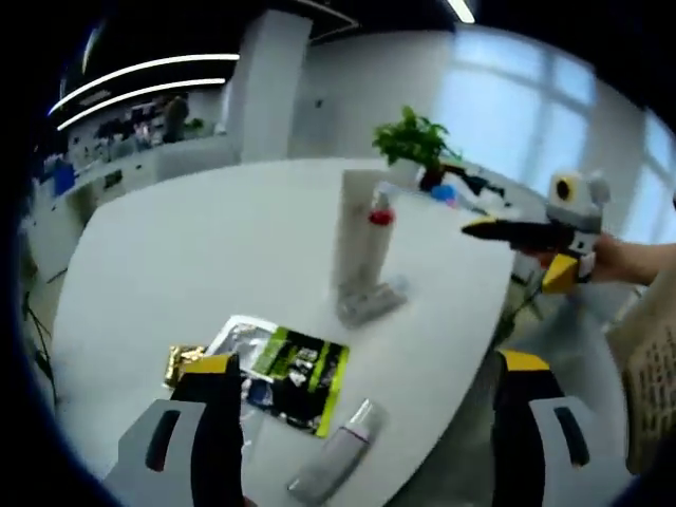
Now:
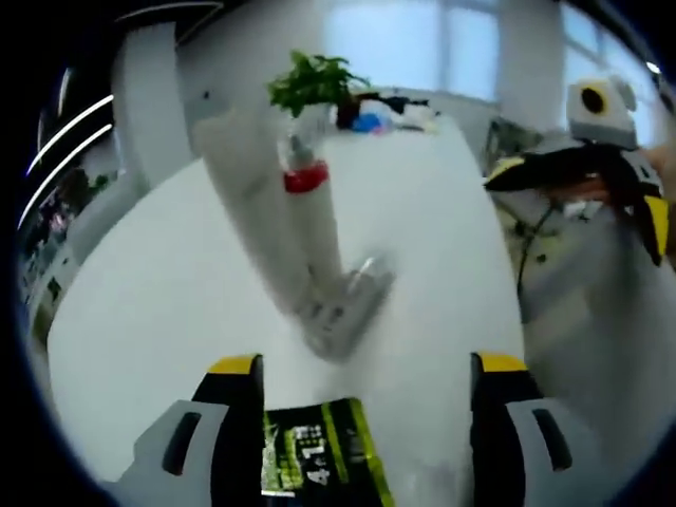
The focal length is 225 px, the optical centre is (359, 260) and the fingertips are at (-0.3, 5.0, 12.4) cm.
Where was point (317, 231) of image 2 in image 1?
[377, 250]
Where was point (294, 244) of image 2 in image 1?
[361, 248]
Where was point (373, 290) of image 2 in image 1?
[390, 301]
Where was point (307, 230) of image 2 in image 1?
[372, 247]
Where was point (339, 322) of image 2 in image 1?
[363, 304]
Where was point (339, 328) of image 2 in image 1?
[362, 307]
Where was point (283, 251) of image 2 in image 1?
[354, 251]
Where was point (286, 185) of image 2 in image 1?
[370, 216]
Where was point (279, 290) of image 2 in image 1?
[341, 268]
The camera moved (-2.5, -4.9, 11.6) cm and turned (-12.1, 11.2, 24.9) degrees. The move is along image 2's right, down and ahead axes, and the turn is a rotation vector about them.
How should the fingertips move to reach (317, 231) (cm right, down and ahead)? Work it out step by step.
Match in image 1: (377, 250)
Lens distortion: small
Without the rotation = (377, 250) rotated by (12.1, -11.2, -24.9) degrees = (317, 205)
Disparity in y = 205 - 231 = -26 px
Pixels from centre = 205 - 260 = -55 px
Depth = (focal length * move down - pixels from centre * move ahead) / disparity = (225 * (-4.9) - (-55) * 11.6) / (-26) = (-1102.5 - (-638)) / (-26) = -464.5 / (-26) = 17.9 cm
Right of the camera = (x - centre x) * depth / focal length = (317 - 359) * 17.9 / 225 = -3.3 cm
Down from the camera = (y - centre y) * depth / focal length = (231 - 260) * 17.9 / 225 = -2.3 cm
Offset = (right, down, depth) - fingertips = (-3.3, -2.3, 17.9) - (-0.3, 5.0, 12.4) = (-3.0, -7.3, 5.5) cm
Would the fingertips close on that exact spot? no
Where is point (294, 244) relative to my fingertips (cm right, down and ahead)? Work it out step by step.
Match in image 1: (361, 248)
Lens distortion: too large to triangulate
Depth by eye ≈ 15.8 cm
Right of the camera ≈ -4.8 cm
Down from the camera ≈ -1.1 cm
Offset = (right, down, depth) - fingertips = (-4.8, -1.1, 15.8) - (-0.3, 5.0, 12.4) = (-4.5, -6.1, 3.4) cm
Would the fingertips close on that exact spot? no
